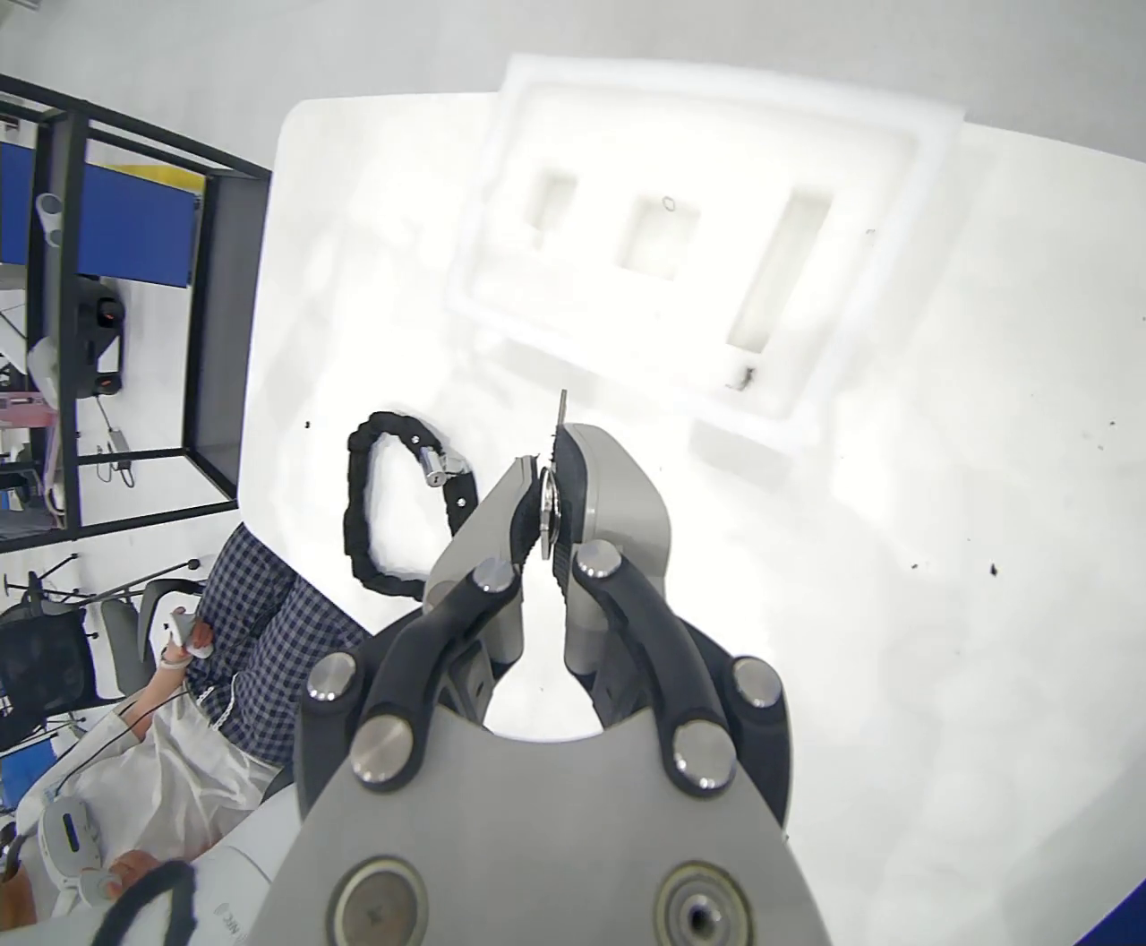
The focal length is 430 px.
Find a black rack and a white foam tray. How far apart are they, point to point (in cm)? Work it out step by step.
Black rack: pixel (236, 188), depth ≈ 92.8 cm
White foam tray: pixel (698, 235), depth ≈ 28.3 cm
Difference across the image ≈ 94.3 cm
Depth difference = 92.8 − 28.3 = 64.5 cm
Straight-line distance = √(difference across the image² + depth difference²) = √(94.3² + 64.5²) = 114.2 cm
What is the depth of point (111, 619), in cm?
161.3
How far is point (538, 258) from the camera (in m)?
0.337
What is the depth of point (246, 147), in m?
1.478
